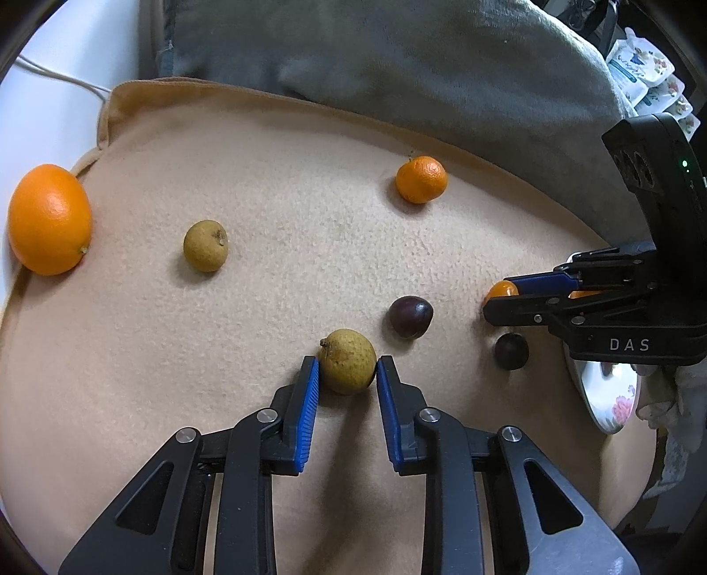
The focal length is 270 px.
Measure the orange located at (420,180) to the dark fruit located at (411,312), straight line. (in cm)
The real-world distance between the orange located at (420,180) and the dark fruit located at (411,312) is approximately 9.1 cm.

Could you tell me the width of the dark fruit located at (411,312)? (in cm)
Side to side, the width of the dark fruit located at (411,312) is about 2.3 cm.

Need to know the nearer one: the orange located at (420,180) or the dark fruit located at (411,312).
Looking at the orange located at (420,180) and the dark fruit located at (411,312), what sits nearer the lens is the dark fruit.

